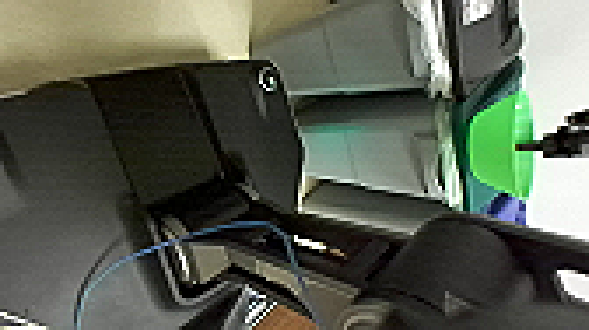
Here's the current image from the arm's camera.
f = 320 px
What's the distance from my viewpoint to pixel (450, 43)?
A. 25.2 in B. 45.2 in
A
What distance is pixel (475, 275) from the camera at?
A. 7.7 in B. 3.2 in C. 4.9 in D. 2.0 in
A
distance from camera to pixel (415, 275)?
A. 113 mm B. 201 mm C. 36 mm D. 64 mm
B
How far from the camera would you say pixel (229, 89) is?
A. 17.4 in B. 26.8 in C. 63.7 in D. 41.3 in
B
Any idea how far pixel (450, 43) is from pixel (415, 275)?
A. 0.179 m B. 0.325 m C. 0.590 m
C
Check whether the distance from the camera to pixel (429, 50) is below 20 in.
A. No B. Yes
A
